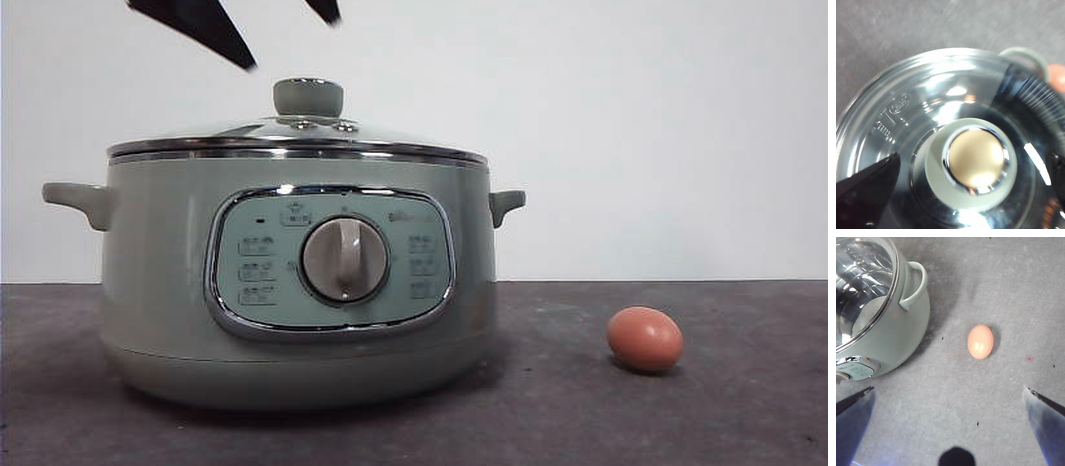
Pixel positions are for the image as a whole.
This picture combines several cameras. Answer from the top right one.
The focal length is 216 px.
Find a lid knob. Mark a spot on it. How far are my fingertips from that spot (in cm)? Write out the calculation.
Where the fingertips would meet: at (973, 158), depth ~ 13.3 cm
Lid knob: at (972, 162), depth ~ 14.5 cm
Forward = object depth - fingertip depth = 14.5 - 13.3 = 1.2 cm
Right of the fingertips ~ -0.1 cm
Down from the fingertips ~ 0.6 cm
Total distance = sqrt(forward**2 + right**2 + down**2) = sqrt(1.2**2 + (-0.1)**2 + 0.6**2) = 1.3 cm
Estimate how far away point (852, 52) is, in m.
0.37
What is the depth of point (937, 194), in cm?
16.0
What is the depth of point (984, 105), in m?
0.28
